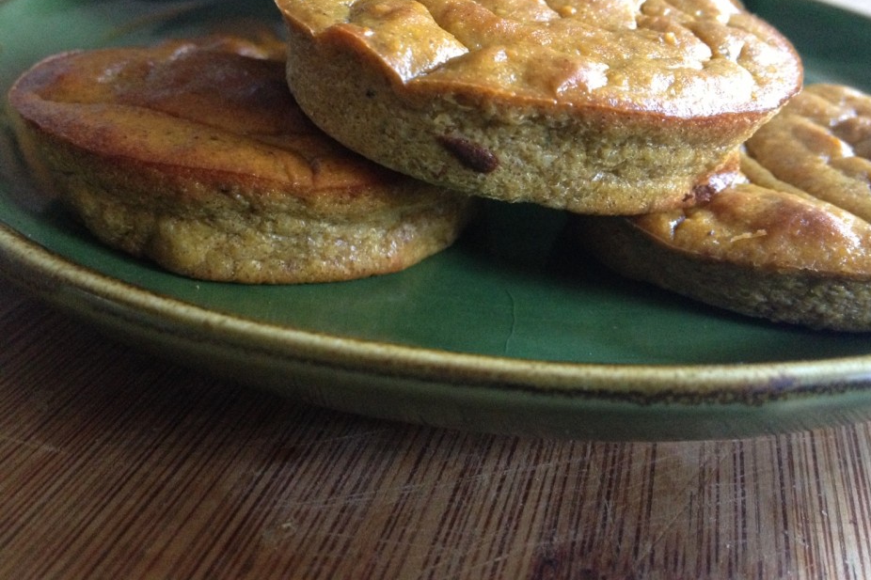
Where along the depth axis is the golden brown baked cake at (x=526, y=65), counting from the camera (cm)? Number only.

18.2

